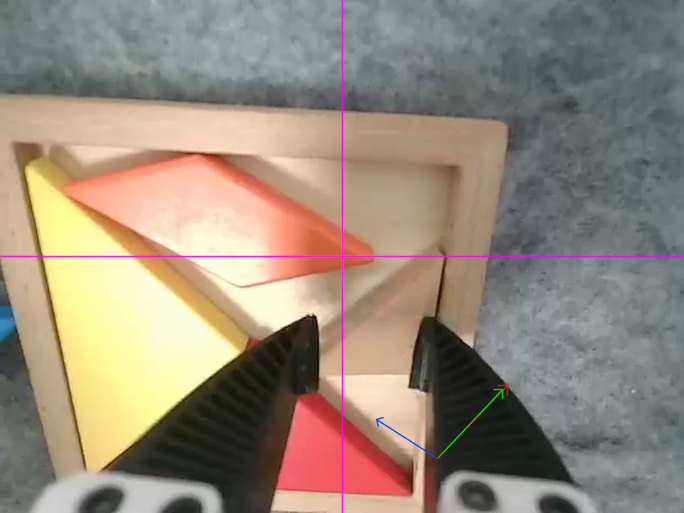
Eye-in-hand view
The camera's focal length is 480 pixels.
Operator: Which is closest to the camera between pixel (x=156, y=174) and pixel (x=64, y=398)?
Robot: pixel (x=156, y=174)
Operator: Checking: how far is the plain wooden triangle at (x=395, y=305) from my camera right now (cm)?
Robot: 12.4
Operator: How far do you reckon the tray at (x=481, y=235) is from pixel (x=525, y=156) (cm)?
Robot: 2.2
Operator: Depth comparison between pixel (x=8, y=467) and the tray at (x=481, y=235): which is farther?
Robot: pixel (x=8, y=467)
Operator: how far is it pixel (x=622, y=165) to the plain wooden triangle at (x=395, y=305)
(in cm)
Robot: 6.4
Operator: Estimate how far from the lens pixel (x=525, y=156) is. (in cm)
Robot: 11.6
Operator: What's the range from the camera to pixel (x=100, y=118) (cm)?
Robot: 10.8
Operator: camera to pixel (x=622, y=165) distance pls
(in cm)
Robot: 11.6
